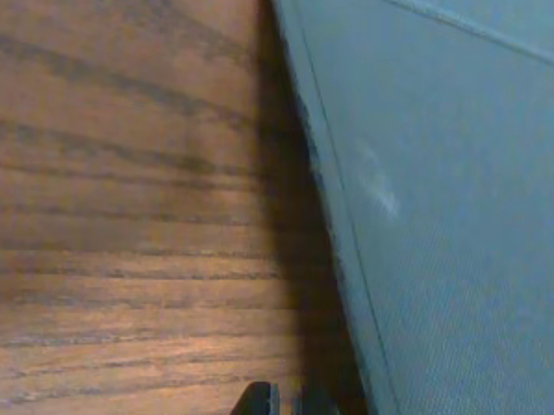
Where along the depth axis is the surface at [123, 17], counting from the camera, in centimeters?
approximately 11.9 cm
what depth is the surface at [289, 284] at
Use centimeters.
approximately 15.0 cm
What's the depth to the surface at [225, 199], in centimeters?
approximately 13.7 cm
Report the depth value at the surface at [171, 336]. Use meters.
approximately 0.131 m
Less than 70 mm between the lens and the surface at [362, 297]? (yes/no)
no
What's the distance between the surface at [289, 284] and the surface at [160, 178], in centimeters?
approximately 4.4 cm
